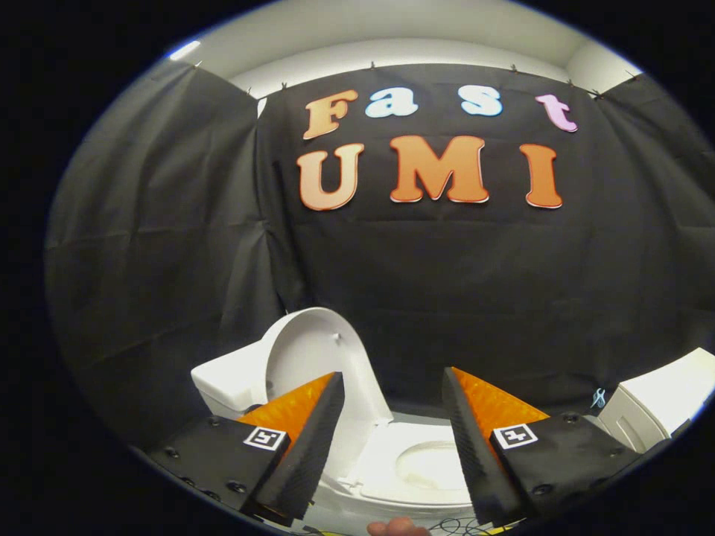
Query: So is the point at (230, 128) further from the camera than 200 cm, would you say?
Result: no
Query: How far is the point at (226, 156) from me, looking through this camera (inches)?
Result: about 38.5 in
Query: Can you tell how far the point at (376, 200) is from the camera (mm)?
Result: about 1050 mm
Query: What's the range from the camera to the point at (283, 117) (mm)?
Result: about 1135 mm
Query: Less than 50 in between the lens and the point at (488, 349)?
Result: yes
